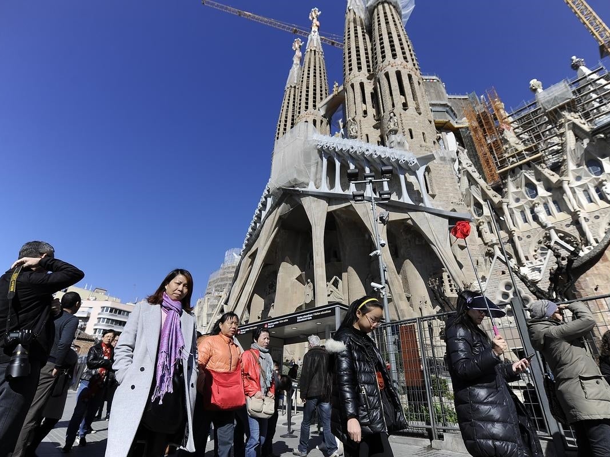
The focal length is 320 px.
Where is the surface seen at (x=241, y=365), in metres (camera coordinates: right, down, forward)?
(-0.62, 1.37, 3.22)

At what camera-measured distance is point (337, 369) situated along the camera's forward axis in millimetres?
2066

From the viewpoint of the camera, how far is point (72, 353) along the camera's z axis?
350 centimetres

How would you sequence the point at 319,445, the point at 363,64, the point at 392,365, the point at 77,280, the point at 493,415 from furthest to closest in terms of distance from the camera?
the point at 363,64, the point at 392,365, the point at 319,445, the point at 77,280, the point at 493,415

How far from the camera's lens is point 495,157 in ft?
88.5

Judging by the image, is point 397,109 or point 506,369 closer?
point 506,369

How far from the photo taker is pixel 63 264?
2.16 m

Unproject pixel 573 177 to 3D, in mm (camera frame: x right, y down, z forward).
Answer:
(15798, -2980, 18207)

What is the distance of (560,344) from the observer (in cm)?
264

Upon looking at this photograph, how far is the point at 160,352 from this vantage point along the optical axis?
2030 mm

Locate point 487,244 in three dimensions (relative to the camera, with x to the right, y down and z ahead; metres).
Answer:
(11.02, 0.93, 18.84)

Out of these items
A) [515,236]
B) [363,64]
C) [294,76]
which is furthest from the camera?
[294,76]

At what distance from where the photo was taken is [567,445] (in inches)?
135

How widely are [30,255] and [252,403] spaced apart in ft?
7.86

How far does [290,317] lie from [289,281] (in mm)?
8379

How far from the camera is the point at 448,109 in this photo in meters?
31.6

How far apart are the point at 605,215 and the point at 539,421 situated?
1772cm

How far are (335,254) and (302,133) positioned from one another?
28.7 ft

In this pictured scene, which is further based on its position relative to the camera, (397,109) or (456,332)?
(397,109)

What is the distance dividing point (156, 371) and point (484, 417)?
201 cm

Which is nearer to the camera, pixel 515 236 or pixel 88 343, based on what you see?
pixel 515 236

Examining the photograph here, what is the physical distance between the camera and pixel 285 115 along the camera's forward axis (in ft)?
131

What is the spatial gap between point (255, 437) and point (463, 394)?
7.44 ft
